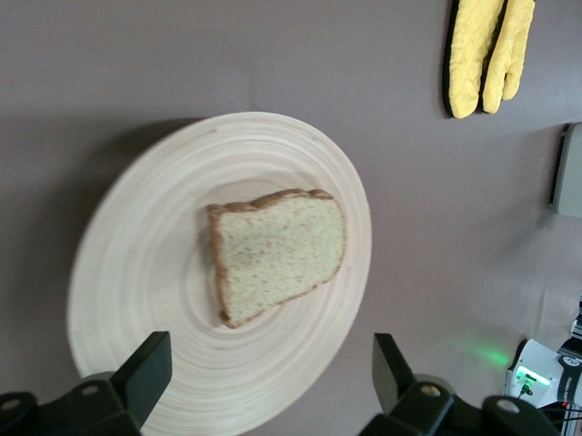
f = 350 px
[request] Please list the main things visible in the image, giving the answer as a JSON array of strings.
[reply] ["slice of bread", "round pale plate", "yellow items with dark edges", "grey object at the right edge", "white and black device with a green light", "black gripper fingers", "grey surface"]
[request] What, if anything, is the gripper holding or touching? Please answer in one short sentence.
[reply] The gripper does not appear to be holding or touching anything.
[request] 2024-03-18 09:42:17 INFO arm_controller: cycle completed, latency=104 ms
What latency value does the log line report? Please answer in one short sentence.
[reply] The reported latency is 104 ms.
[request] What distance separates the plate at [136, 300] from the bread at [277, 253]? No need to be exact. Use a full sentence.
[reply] The distance from the plate at [136, 300] to the bread at [277, 253] is 0.13 m.
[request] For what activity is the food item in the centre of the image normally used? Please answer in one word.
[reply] Eating
